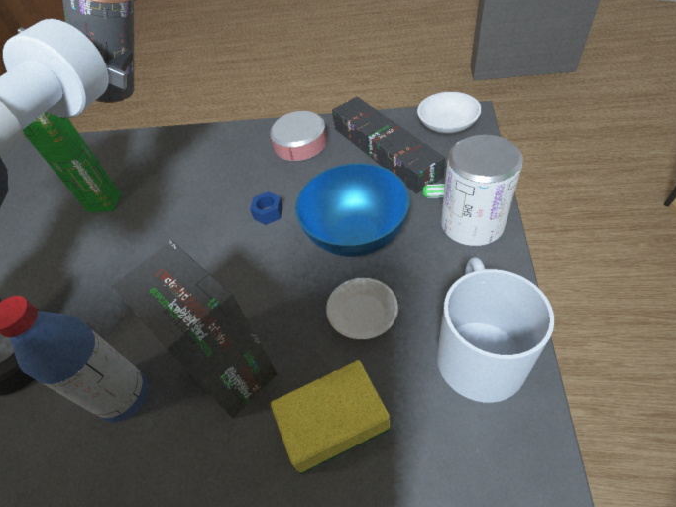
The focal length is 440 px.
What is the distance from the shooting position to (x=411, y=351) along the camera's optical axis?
453mm

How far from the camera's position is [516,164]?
447 mm

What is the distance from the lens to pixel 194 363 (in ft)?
1.11

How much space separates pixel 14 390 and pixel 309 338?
336 mm

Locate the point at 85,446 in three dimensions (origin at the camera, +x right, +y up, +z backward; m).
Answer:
(-0.256, -0.196, -0.427)

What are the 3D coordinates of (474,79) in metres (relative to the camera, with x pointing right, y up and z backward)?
(0.615, 0.784, -2.009)

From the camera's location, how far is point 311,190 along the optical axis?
55.3cm

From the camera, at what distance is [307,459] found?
1.204 ft

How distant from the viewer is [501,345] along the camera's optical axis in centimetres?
44.3

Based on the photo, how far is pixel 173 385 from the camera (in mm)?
458

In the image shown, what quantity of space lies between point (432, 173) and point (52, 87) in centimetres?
43.4

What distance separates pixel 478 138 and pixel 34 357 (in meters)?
0.47

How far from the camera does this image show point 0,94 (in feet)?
1.14

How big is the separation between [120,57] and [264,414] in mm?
400

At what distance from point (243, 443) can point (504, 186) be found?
362 mm

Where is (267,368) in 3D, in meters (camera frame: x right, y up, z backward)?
(-0.071, -0.115, -0.430)

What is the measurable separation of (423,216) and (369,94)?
164.2 centimetres

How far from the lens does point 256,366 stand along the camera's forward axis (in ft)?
1.35
